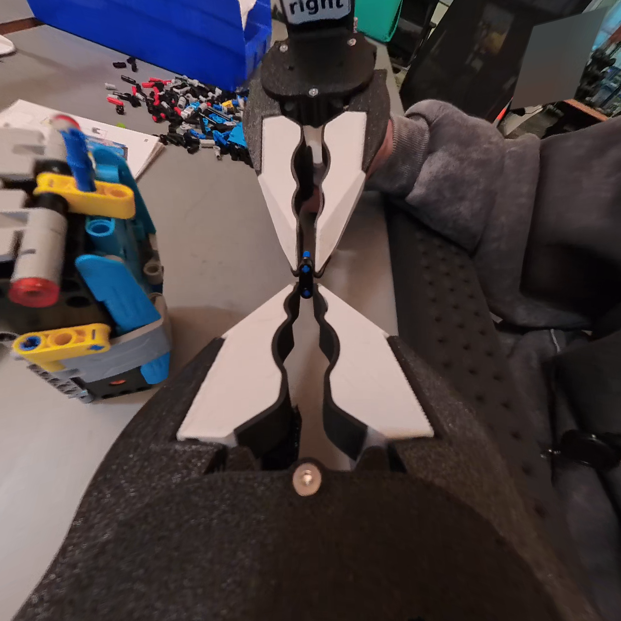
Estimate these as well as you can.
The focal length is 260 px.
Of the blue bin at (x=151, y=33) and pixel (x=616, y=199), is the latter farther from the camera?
no
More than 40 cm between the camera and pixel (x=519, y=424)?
no
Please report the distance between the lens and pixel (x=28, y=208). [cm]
7.2 cm
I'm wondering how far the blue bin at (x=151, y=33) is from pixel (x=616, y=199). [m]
0.580 m
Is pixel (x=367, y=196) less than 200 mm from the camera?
no
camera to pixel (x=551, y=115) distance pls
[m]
3.534 m
